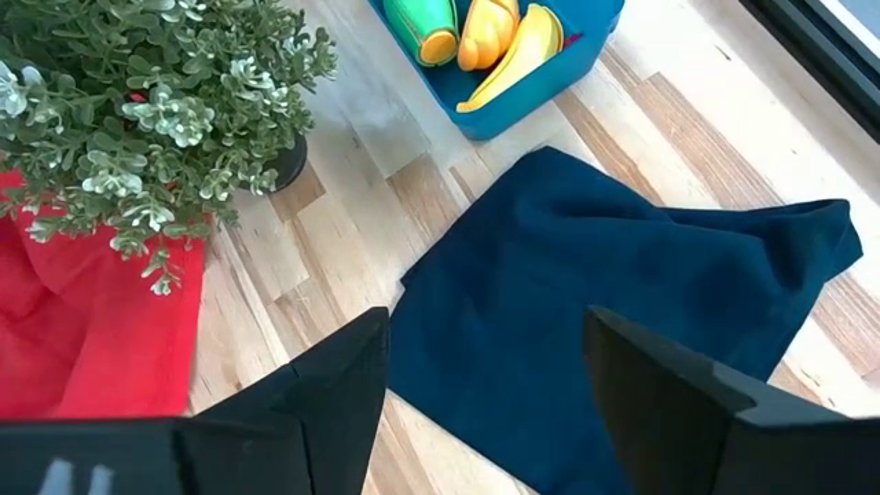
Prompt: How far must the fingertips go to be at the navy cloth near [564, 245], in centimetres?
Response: 17.9

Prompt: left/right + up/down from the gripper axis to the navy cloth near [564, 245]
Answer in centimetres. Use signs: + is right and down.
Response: [6.0, 3.9]

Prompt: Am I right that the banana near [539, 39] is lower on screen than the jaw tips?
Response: no

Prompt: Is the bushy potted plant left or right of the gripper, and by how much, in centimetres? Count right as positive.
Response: -13.1

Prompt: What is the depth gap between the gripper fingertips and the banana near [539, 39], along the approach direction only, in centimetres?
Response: 23.3

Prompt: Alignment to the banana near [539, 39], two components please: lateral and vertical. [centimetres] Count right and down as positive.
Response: [5.0, -8.3]

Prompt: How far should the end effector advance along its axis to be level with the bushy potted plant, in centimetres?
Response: 9.4

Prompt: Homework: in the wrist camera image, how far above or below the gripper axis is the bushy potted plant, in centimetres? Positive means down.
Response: -4.2

